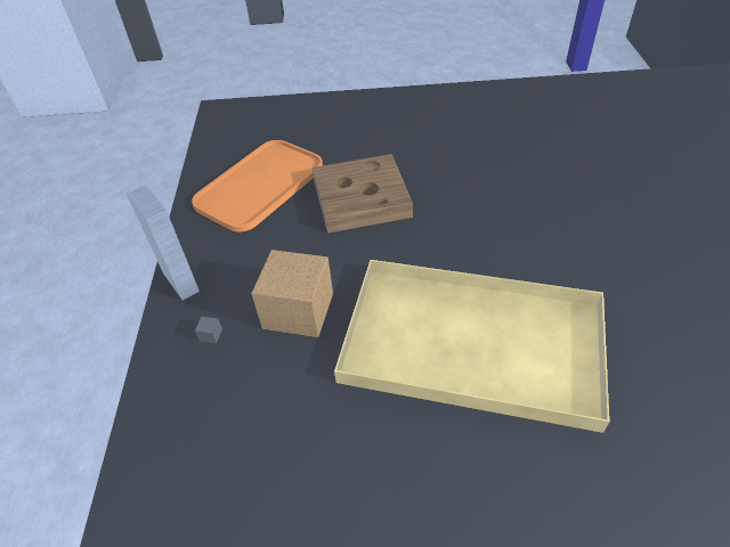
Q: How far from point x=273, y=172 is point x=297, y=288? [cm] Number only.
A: 32.4
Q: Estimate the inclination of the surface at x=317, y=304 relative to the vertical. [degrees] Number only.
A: 0
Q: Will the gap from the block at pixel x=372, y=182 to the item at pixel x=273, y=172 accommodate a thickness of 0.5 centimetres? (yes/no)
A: Yes
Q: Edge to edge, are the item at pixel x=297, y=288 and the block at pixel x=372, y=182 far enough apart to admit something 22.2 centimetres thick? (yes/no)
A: No
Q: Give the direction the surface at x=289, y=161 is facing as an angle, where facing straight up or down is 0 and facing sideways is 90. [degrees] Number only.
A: 0
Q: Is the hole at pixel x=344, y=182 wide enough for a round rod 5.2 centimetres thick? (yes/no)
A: No
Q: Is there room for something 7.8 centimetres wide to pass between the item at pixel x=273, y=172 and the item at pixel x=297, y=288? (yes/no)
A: Yes
